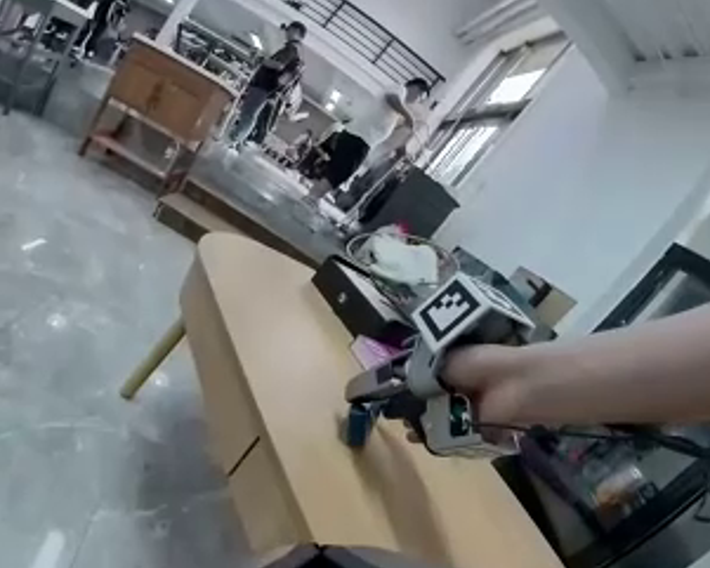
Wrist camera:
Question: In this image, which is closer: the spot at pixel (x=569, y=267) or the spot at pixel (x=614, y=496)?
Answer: spot at pixel (x=614, y=496)

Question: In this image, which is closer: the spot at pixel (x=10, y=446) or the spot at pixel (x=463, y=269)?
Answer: spot at pixel (x=10, y=446)

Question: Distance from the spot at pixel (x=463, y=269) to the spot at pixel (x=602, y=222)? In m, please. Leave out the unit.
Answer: 0.98

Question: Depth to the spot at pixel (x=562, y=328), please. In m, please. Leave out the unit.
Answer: 1.73

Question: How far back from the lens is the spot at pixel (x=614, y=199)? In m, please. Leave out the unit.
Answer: 1.95

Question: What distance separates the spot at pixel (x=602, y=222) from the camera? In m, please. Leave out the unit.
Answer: 1.93

